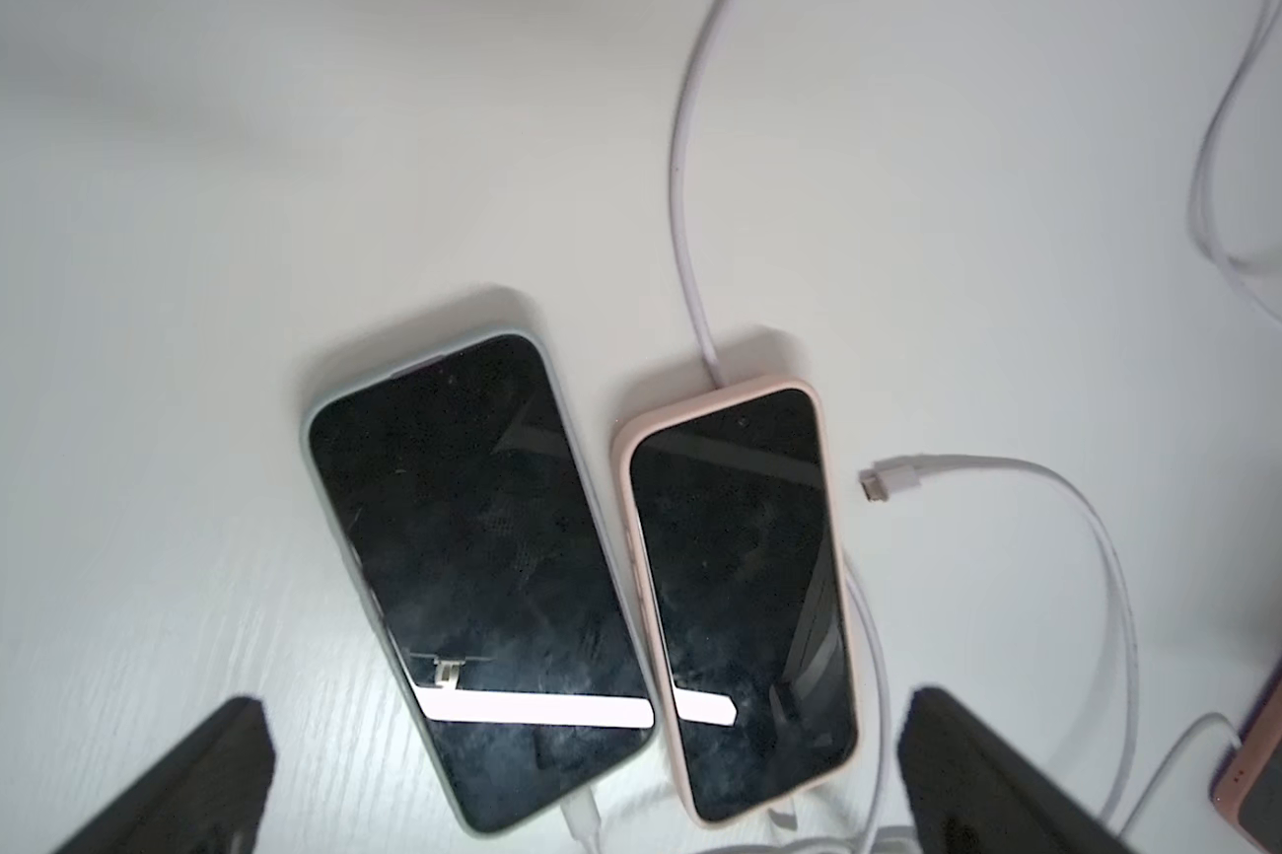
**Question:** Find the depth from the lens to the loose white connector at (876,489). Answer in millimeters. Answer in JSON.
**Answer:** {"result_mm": 260}

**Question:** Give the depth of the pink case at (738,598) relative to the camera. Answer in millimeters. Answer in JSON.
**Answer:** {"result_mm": 237}

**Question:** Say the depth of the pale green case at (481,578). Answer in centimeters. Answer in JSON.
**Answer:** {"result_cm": 20.8}

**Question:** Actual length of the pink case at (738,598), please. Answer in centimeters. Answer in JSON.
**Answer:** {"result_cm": 15.6}

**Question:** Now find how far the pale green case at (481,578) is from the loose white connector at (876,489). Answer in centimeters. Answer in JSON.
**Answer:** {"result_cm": 15.5}

